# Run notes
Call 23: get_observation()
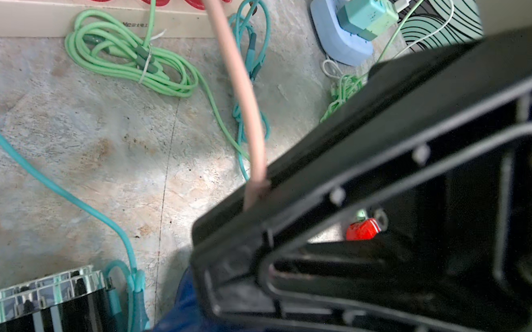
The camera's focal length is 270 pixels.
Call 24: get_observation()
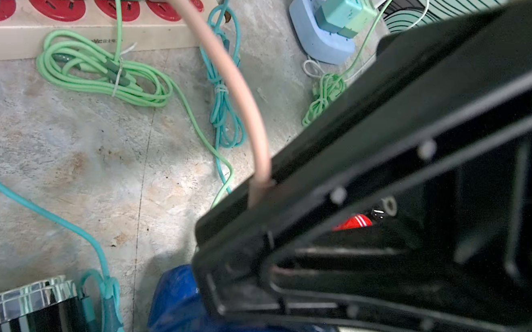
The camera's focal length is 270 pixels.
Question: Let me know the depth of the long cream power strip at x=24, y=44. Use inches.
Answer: 7.0 in

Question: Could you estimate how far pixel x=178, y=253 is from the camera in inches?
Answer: 8.0 in

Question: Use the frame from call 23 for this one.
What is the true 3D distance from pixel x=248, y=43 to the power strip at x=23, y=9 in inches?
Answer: 7.4 in

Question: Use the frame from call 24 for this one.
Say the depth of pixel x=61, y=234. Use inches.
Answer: 6.4 in

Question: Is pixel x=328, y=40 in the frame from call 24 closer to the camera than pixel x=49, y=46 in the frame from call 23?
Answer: No

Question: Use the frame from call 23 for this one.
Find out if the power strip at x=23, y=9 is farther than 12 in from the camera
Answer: No

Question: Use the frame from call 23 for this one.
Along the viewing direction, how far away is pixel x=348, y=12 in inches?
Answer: 14.2 in

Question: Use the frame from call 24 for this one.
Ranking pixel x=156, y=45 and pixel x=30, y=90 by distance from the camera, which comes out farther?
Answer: Pixel x=156, y=45

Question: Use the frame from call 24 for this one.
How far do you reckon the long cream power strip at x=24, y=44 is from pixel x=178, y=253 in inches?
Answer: 7.0 in

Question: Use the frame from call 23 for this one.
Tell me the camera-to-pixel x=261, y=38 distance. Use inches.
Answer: 12.5 in

